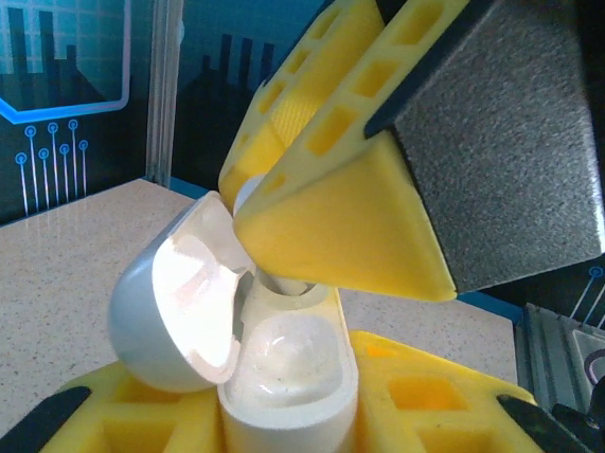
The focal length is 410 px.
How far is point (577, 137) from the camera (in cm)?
6.2
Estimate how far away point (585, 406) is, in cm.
46.2
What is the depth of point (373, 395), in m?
0.060
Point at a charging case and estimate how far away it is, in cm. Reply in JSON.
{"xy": [289, 374], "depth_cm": 6.3}
